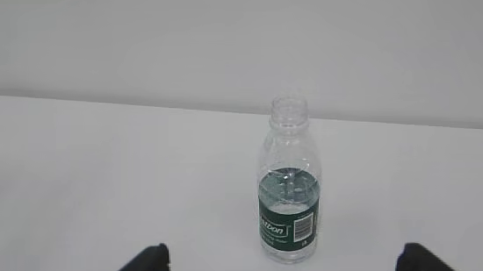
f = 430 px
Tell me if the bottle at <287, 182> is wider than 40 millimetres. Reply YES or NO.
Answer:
YES
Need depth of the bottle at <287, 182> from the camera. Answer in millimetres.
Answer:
368 millimetres
